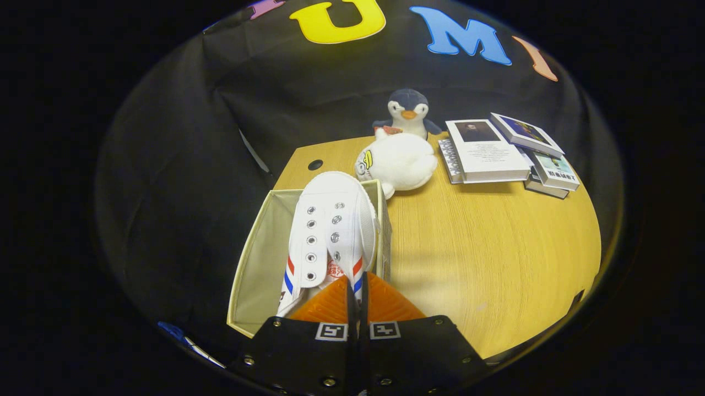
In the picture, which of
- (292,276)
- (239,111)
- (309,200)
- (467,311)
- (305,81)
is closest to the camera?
(292,276)

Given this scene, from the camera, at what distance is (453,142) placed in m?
0.408

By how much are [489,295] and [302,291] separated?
0.335 meters

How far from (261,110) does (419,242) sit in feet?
2.718

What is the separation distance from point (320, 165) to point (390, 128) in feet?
0.918

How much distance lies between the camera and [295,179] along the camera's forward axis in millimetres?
583

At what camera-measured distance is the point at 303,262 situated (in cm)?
13.8

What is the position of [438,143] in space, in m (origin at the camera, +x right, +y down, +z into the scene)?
(0.252, -0.219, 0.495)

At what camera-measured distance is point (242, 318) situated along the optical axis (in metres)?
0.157

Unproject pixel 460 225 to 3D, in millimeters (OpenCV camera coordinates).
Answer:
(216, 49, 336)

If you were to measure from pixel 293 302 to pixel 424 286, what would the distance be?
0.857ft

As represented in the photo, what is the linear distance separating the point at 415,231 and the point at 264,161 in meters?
0.898

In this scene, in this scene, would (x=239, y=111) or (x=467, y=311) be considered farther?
(x=239, y=111)

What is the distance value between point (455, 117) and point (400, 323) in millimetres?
756

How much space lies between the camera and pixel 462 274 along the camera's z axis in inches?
10.92

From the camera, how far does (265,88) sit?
0.512 metres

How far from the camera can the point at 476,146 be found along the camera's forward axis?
1.163 feet

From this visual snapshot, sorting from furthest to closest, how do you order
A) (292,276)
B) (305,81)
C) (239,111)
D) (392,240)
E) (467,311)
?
(239,111), (305,81), (392,240), (467,311), (292,276)

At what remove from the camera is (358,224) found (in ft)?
0.482

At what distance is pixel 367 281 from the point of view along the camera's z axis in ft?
0.403

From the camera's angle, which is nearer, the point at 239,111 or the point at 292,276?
the point at 292,276

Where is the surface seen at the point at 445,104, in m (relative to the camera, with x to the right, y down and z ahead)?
(0.326, -0.429, 0.512)

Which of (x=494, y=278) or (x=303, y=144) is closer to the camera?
(x=494, y=278)
